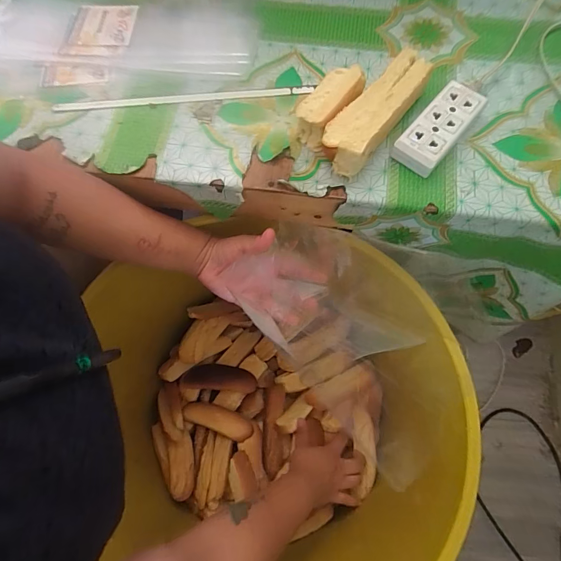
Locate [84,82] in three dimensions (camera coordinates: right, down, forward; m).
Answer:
(-0.216, -0.218, 0.405)

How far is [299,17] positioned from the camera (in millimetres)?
443

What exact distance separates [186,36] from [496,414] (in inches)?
37.78

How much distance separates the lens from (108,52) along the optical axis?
1.380 feet

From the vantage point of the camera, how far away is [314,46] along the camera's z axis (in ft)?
1.400

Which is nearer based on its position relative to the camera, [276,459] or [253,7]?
[253,7]

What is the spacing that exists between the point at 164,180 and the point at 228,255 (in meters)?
0.101

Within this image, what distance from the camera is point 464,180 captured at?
361 millimetres

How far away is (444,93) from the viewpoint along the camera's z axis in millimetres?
366

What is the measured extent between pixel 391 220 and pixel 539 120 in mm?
184

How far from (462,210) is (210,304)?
40.8 cm

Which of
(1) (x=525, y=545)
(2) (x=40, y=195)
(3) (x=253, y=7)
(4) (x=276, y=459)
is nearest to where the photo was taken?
(2) (x=40, y=195)

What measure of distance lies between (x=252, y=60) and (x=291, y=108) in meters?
0.083

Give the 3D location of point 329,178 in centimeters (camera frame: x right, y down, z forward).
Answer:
(4.8, -10.0, 35.8)

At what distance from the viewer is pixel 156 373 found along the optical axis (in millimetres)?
637

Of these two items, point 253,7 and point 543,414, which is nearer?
point 253,7

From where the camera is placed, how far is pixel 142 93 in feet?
1.315

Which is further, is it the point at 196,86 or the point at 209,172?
the point at 196,86

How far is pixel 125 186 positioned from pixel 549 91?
1.504 feet

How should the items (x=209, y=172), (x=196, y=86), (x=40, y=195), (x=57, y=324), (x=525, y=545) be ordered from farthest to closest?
(x=525, y=545)
(x=196, y=86)
(x=209, y=172)
(x=40, y=195)
(x=57, y=324)

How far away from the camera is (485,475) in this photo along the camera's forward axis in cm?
82.6

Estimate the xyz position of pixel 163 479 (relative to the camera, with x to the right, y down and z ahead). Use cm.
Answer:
(-18.2, 30.9, 57.3)

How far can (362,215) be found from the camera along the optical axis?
37.7 centimetres
